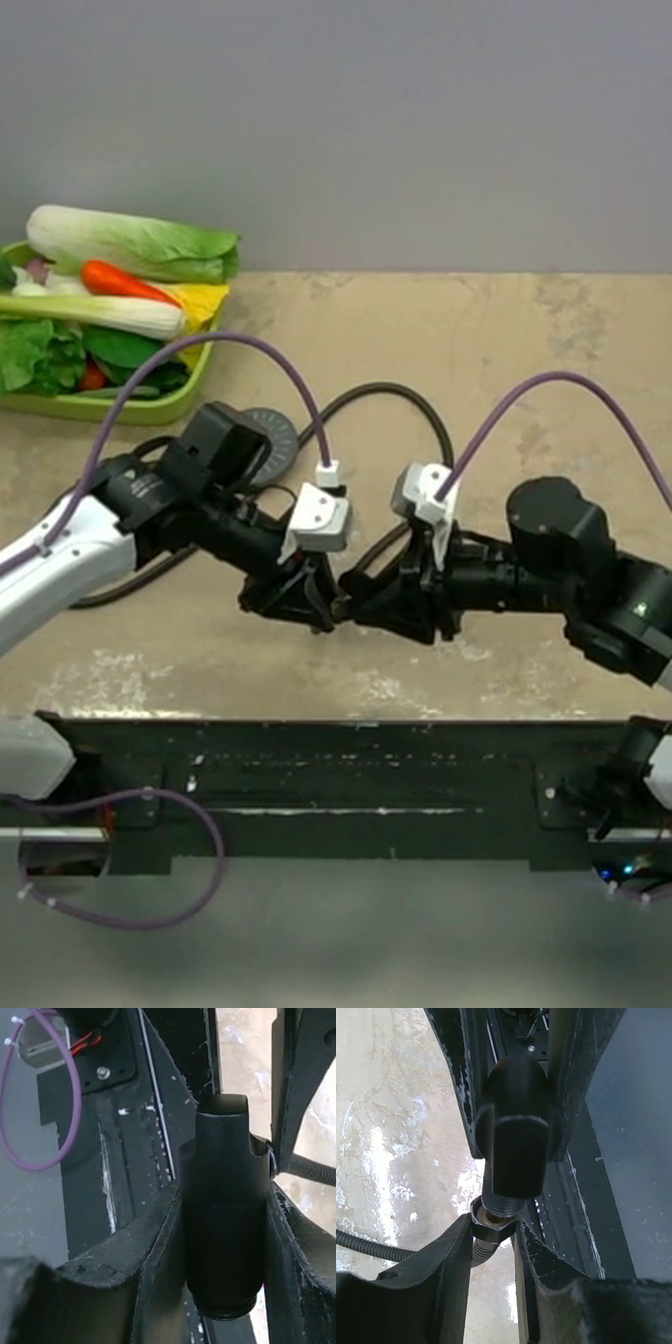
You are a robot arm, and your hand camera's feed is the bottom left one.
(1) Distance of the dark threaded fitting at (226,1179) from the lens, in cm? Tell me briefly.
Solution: The distance from the camera to the dark threaded fitting at (226,1179) is 10.9 cm.
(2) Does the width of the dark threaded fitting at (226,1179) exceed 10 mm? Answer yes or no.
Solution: yes
